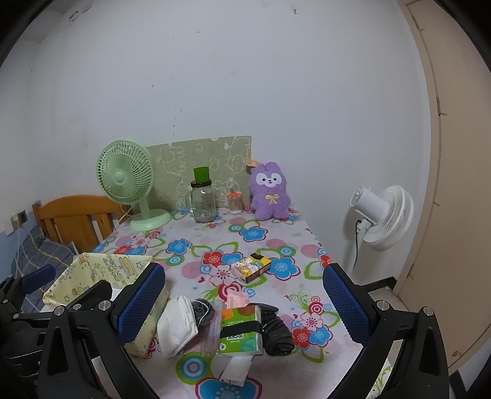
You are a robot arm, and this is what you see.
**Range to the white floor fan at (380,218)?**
60.6 cm

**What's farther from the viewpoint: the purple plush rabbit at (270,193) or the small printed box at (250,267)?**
The purple plush rabbit

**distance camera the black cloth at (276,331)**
22.2 cm

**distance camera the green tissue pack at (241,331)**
21.2 cm

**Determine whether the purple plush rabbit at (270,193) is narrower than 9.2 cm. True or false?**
False

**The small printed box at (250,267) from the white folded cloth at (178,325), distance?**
20.3 cm

